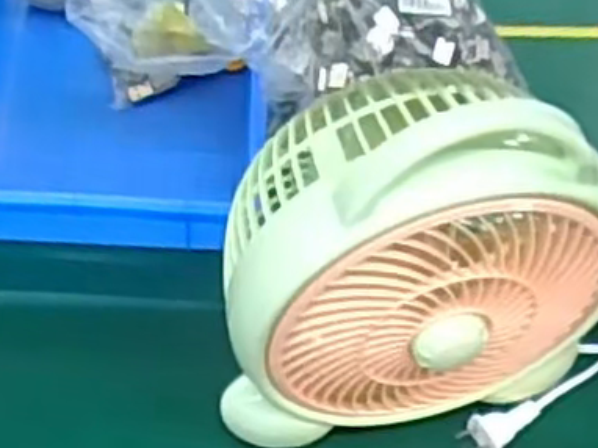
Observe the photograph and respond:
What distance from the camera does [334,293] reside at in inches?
19.62

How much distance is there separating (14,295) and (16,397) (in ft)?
0.247

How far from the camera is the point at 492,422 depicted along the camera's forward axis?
2.099ft

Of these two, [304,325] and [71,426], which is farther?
[71,426]

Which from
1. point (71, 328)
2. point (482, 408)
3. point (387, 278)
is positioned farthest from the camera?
point (71, 328)

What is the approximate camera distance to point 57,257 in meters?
0.721

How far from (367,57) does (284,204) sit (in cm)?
23.7

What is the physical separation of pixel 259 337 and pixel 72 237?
0.787 ft

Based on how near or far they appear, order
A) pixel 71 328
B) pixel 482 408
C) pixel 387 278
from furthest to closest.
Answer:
pixel 71 328
pixel 482 408
pixel 387 278

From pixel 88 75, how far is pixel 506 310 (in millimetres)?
406

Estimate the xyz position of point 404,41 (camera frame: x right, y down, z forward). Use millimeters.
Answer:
(70, -122, 713)

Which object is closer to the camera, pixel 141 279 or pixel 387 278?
pixel 387 278

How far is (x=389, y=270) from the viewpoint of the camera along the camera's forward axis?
49.6 cm

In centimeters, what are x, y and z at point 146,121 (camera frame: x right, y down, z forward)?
(-11.5, -7.7, 77.4)

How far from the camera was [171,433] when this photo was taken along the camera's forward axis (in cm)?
76.7

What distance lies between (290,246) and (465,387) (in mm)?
183

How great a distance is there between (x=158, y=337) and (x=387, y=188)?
0.340 m

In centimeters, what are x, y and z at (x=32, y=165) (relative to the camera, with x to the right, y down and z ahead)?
(-19.2, -4.3, 73.1)

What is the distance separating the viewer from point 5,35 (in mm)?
816

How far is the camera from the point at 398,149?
0.473 metres

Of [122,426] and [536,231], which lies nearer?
[536,231]

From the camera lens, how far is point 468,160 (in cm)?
47.4

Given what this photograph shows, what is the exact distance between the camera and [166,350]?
0.761 metres
